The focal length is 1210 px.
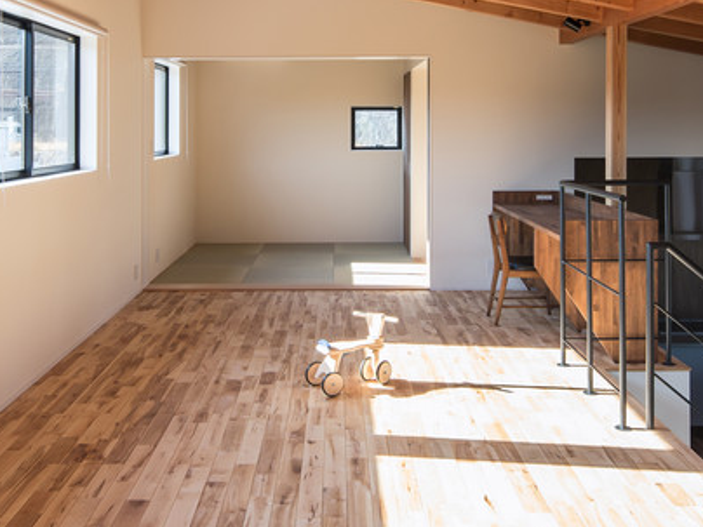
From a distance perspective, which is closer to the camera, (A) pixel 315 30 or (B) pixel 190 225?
(A) pixel 315 30

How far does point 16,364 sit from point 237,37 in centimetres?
449

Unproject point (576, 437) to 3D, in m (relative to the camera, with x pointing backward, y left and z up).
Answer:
(-5.28, -0.99, -0.77)

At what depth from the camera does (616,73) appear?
28.1ft

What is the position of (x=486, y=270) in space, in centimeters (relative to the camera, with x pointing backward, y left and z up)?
(-1034, -115, -6)

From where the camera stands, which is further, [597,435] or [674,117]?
[674,117]

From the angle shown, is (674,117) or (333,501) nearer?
(333,501)

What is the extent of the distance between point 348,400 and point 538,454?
4.48 ft

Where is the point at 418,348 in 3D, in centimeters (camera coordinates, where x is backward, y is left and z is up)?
(-759, -42, -53)

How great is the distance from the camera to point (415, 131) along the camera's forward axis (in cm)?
1238

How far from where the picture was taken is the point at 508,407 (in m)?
5.89

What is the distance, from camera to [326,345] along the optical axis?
6274mm

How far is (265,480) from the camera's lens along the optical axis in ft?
15.5

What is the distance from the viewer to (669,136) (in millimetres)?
10233

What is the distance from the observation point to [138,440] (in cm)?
539

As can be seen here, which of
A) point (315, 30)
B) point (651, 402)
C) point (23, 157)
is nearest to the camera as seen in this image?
point (651, 402)

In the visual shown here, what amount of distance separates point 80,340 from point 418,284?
11.6 feet

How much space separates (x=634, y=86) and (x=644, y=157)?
2.14ft

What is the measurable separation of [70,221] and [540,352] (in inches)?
114

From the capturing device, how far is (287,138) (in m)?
13.9

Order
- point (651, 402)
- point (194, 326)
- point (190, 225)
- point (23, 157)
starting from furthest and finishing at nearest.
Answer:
point (190, 225), point (194, 326), point (23, 157), point (651, 402)

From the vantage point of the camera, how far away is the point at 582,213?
25.5 feet

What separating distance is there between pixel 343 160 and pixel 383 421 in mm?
8490
